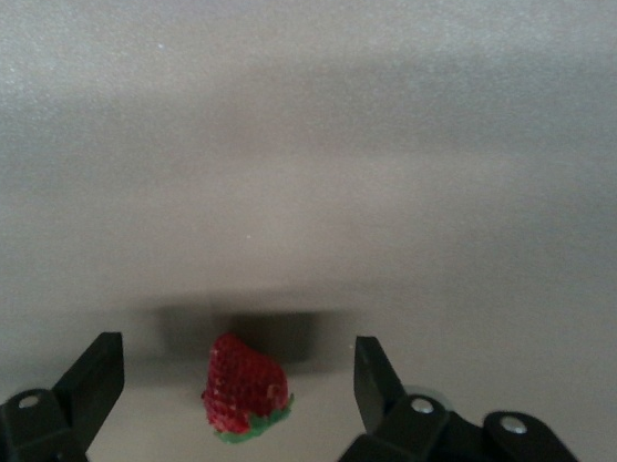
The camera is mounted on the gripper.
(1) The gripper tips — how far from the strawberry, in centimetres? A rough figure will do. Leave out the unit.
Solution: 2
